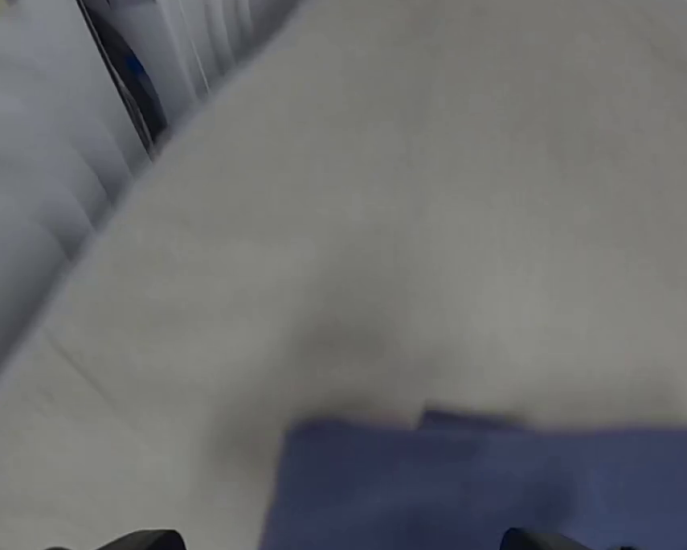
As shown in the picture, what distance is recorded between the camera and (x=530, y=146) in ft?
1.153

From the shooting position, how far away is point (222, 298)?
285mm

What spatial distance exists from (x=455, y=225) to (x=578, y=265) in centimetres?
8.7

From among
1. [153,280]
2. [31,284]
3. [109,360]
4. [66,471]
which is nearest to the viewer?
[66,471]

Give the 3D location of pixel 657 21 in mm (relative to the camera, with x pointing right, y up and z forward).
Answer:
(514, 440, 573)

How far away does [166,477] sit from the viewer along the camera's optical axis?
0.219m

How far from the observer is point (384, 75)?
0.433 metres

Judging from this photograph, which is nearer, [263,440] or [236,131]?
[263,440]

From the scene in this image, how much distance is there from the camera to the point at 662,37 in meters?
0.522

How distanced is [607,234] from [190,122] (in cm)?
37.3

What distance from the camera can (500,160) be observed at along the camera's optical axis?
1.124ft

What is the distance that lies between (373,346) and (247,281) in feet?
0.309

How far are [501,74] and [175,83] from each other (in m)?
0.390

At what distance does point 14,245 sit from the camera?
33.1 cm

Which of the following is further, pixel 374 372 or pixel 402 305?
pixel 402 305

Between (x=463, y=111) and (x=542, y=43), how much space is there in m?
0.209

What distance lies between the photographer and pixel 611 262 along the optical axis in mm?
277

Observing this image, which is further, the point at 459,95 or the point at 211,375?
the point at 459,95

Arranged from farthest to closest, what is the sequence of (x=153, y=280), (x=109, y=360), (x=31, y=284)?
(x=31, y=284) → (x=153, y=280) → (x=109, y=360)

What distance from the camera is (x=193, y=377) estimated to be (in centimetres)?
25.4

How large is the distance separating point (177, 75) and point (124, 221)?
285mm

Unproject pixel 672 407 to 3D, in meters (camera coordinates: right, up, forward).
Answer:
(0.192, -0.071, 0.213)

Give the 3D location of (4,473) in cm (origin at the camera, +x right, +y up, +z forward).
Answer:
(-22.2, -12.2, 22.3)
